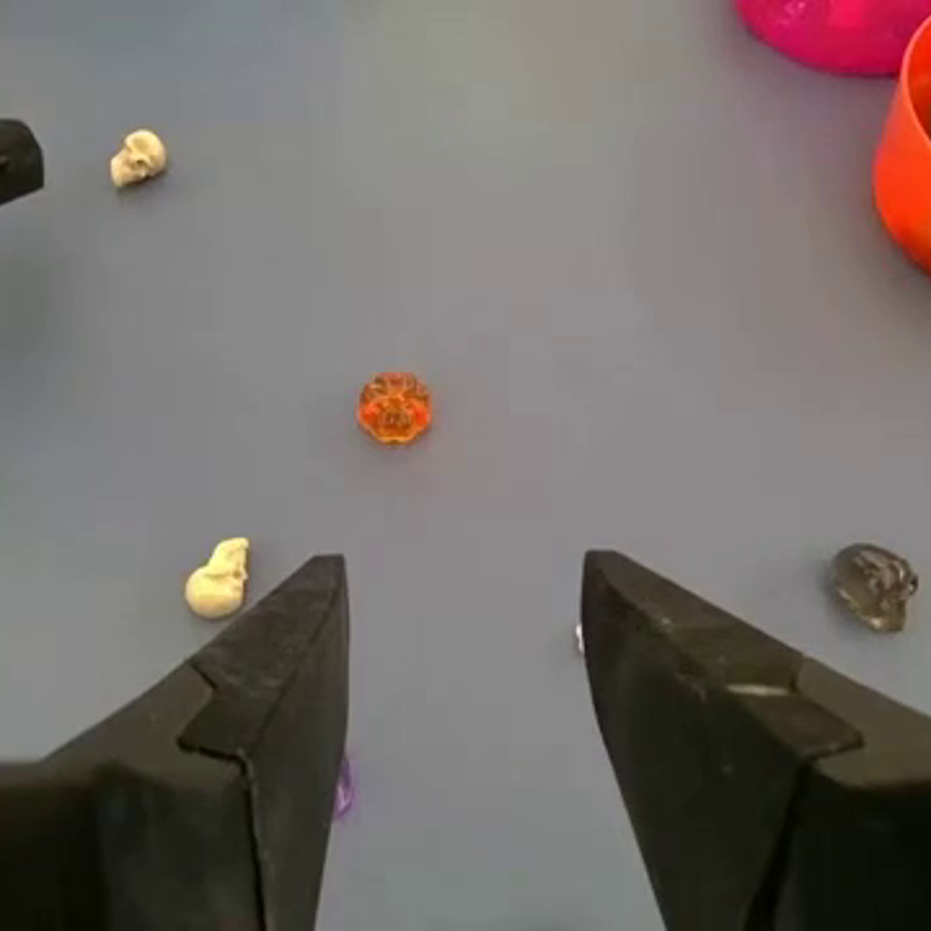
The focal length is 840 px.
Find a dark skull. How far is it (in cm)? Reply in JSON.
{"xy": [872, 583], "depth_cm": 22.9}
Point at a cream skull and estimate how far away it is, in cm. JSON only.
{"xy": [221, 580], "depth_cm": 24.0}
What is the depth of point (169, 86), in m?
0.345
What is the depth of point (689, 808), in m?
0.077
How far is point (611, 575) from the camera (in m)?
0.097
